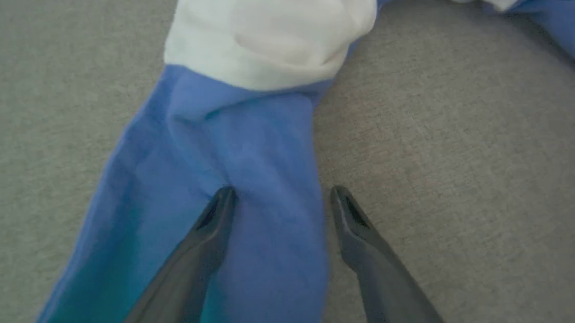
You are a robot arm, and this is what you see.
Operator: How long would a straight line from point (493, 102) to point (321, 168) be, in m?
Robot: Roughly 0.104 m in a straight line.
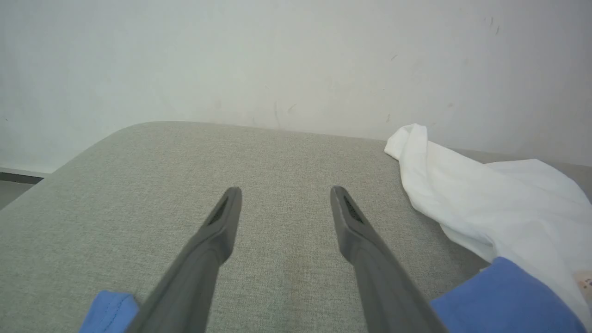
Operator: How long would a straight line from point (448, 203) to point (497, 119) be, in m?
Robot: Roughly 0.457 m in a straight line.
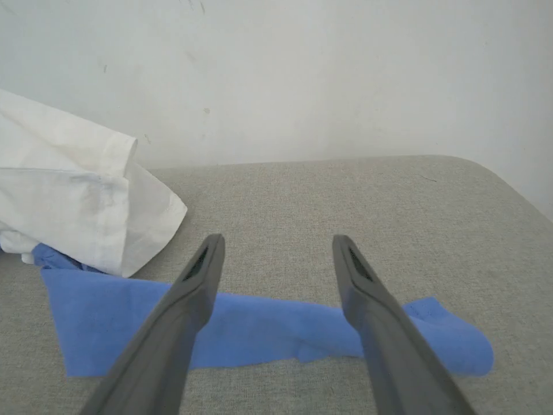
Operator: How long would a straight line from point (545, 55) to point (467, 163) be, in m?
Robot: Roughly 0.250 m in a straight line.
